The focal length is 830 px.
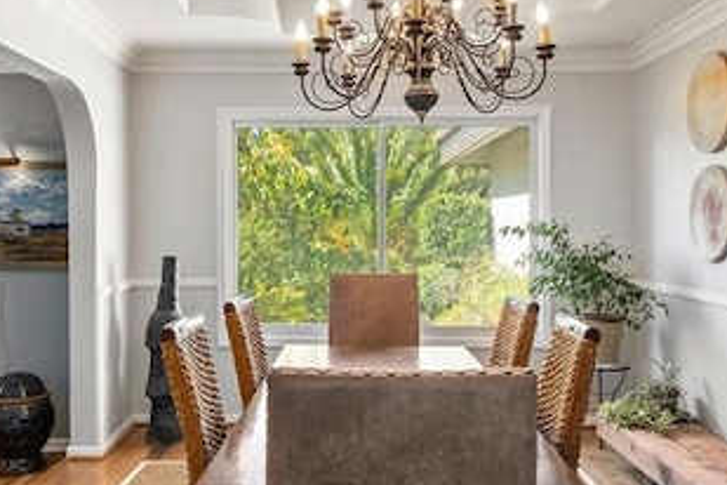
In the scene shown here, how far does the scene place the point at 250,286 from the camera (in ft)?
17.6

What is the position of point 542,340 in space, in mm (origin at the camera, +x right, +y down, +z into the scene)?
(1132, 623, 5326)

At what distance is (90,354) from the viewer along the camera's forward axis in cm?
456

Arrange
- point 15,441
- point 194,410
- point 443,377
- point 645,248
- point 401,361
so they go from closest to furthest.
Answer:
point 443,377 → point 194,410 → point 401,361 → point 15,441 → point 645,248

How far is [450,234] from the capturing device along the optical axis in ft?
17.8

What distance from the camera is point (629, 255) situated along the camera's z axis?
526 cm

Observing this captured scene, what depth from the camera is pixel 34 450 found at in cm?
436

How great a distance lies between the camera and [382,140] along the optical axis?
211 inches

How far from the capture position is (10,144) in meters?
4.80

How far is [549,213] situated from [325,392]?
3956 millimetres

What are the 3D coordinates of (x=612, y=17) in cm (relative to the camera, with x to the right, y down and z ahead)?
(131, -119, 442)

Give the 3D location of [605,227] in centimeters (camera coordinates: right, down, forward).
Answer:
(152, -10, 529)

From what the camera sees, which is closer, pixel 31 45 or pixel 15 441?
pixel 31 45

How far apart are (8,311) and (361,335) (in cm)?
222

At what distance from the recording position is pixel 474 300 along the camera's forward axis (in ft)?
17.8

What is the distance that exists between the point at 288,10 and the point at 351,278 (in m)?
1.57

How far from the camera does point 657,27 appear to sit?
4.64m

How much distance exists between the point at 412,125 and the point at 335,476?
397cm

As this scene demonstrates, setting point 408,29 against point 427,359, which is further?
point 427,359

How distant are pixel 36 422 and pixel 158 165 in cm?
176

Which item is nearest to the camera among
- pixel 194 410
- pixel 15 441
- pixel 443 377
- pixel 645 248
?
pixel 443 377

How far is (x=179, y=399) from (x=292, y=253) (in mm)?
3130

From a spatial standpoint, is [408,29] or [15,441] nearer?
[408,29]
